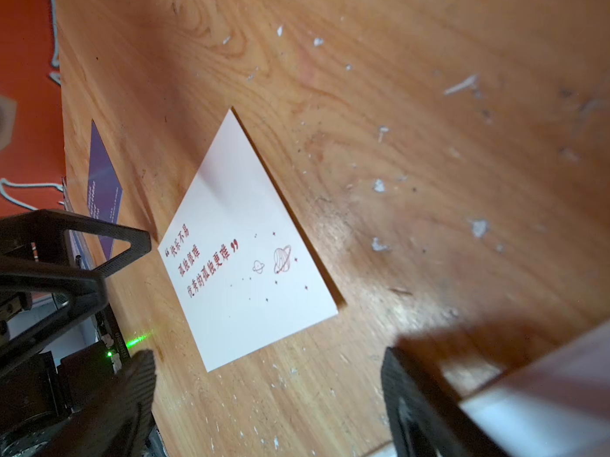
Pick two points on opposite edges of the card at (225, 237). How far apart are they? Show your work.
Physical size ≈ 9.6 cm
Edges: (196, 173), (273, 342)
Size in the image = √((273 - 196)² + (342 - 173)²) = 186 px
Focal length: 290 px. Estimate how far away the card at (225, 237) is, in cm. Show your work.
Distance from the camera = focal length × physical size / size in the image = 290 × 9.6 / 186 = 15.0 cm
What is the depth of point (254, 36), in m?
0.12
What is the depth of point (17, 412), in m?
0.31
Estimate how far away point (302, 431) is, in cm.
14.0
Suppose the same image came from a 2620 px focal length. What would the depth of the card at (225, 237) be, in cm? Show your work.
Distance from the camera = focal length × physical size / size in the image = 2620 × 9.6 / 186 = 135.2 cm
